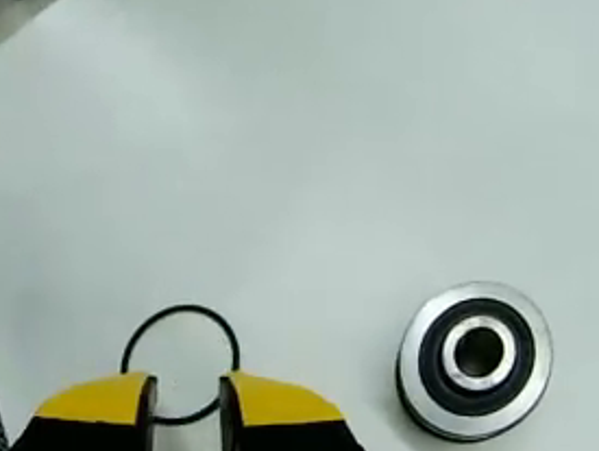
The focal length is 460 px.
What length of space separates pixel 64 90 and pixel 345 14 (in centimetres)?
19.2

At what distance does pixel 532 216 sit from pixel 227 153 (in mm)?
128

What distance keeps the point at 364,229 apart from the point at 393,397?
0.059 meters

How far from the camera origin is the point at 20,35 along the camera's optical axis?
366 millimetres

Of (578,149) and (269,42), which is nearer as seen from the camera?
(578,149)

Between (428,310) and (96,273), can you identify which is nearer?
(428,310)

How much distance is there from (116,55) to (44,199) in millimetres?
122

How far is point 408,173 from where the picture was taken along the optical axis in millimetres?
168

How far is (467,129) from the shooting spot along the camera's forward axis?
0.561ft

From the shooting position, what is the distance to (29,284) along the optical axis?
0.597 feet

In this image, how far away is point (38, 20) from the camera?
0.374 meters

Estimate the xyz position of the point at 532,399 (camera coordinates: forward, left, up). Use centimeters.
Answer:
(10.0, -6.0, -4.5)

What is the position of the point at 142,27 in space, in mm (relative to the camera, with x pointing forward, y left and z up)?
(291, 108, 140)

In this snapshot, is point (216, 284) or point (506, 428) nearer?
point (506, 428)

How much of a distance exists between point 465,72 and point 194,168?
128 millimetres

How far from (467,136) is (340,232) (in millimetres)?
63

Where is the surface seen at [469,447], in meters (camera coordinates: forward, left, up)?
(0.113, -0.050, -0.063)

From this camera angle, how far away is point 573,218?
13.9 centimetres

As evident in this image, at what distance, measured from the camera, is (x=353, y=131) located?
18.6 cm

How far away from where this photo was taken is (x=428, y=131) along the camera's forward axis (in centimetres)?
17.6

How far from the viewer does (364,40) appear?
8.52 inches

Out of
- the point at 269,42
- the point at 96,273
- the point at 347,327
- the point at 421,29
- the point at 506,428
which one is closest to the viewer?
the point at 506,428

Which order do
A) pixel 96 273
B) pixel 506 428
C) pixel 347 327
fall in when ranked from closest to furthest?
pixel 506 428 → pixel 347 327 → pixel 96 273
